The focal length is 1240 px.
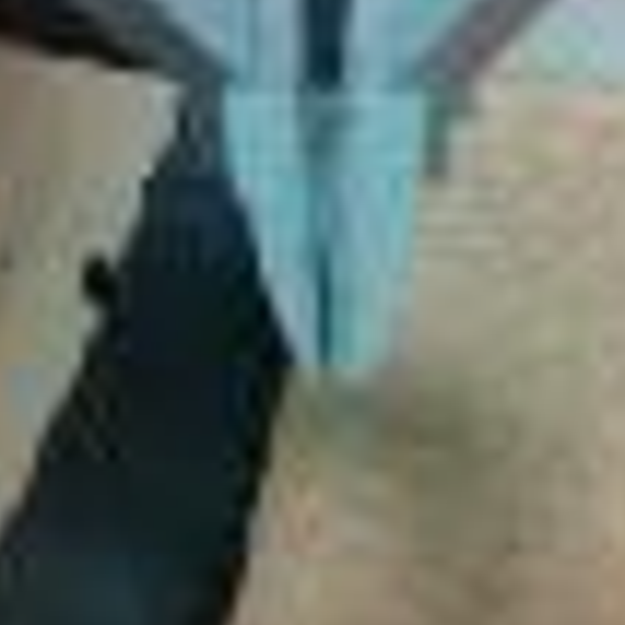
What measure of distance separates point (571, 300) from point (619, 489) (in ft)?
0.230

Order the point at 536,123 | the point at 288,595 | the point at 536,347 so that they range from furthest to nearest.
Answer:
the point at 536,123, the point at 536,347, the point at 288,595

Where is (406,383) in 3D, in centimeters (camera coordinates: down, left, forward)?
(2.1, -2.8, 36.8)

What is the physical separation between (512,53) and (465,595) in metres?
0.220

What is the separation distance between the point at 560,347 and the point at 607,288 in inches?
1.15

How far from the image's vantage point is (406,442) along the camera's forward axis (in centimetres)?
35.4

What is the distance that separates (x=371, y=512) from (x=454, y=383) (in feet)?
0.168

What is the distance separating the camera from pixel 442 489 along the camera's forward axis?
34.3 cm

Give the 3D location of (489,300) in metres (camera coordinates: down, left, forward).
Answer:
(-0.004, -0.056, 0.388)

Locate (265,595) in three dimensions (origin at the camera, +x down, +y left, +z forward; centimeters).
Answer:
(7.4, 1.2, 32.5)

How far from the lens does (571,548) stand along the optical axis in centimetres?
32.8

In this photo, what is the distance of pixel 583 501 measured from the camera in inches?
13.28

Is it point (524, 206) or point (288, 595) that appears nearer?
point (288, 595)

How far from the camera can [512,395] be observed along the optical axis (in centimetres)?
36.3

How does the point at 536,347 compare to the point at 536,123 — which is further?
the point at 536,123

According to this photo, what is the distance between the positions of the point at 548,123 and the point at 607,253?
0.218 feet

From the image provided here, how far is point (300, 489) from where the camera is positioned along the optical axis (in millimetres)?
346

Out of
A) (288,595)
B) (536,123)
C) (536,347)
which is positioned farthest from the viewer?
(536,123)

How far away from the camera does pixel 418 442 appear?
35.4cm

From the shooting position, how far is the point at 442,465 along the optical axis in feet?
1.143

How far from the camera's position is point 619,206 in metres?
0.412

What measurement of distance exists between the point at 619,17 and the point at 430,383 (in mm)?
166

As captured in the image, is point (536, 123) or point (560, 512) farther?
point (536, 123)
